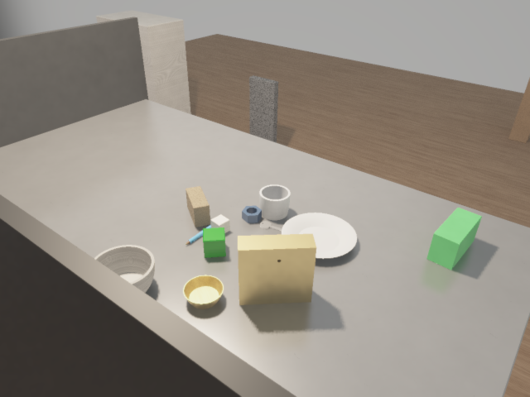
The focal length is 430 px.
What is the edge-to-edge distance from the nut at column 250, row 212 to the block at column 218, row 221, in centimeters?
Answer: 4.6 cm
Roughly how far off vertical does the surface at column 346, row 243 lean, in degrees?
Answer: 68 deg
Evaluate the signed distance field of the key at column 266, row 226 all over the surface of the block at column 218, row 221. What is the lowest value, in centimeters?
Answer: 6.6 cm
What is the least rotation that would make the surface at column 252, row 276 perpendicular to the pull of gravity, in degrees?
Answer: 90 deg
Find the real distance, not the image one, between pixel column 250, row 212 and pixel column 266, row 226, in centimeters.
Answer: 5.9 cm
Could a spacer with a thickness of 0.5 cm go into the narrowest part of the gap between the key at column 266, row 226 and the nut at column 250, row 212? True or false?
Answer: true
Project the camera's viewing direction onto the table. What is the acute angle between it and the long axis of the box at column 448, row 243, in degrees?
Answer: 41 deg
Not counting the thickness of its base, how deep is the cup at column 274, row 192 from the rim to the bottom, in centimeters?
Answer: 5.1 cm
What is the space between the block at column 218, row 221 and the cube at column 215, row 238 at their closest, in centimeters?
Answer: 2.6 cm
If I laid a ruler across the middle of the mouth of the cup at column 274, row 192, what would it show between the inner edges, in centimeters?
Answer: 6.0 cm
